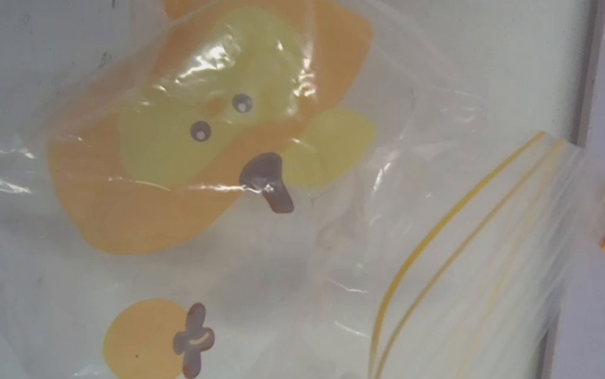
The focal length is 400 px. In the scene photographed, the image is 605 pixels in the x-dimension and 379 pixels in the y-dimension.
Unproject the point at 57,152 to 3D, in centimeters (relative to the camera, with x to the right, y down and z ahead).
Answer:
(-9.8, -1.4, 17.3)

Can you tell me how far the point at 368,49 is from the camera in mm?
181

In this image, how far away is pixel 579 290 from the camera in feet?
0.619

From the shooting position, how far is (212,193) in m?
0.174

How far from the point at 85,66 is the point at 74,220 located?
0.062m

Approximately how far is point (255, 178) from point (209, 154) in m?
0.021

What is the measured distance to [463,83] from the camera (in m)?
0.186

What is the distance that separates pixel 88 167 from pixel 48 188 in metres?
0.018

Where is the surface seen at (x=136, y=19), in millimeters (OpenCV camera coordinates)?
(-70, -68, 181)

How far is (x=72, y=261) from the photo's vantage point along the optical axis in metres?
0.176

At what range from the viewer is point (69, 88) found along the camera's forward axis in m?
0.181

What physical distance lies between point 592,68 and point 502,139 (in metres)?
0.057

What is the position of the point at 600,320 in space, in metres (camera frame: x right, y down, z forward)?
(0.155, 0.063, 0.189)

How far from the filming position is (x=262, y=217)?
176 mm

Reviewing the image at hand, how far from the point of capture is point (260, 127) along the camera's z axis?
6.82 inches

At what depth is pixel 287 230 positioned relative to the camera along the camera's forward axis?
6.97 inches

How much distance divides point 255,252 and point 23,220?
0.310 ft
